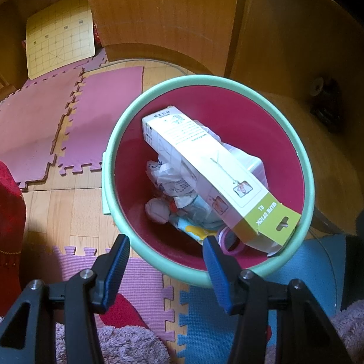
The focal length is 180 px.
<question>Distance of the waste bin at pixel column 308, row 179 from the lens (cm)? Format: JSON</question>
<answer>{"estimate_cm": 17.9}</answer>
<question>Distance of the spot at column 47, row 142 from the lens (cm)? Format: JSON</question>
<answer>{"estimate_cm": 46.3}</answer>
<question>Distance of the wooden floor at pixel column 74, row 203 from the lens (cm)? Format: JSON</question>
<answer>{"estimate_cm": 40.5}</answer>
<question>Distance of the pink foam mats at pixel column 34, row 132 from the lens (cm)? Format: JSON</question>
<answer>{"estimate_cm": 47.9}</answer>
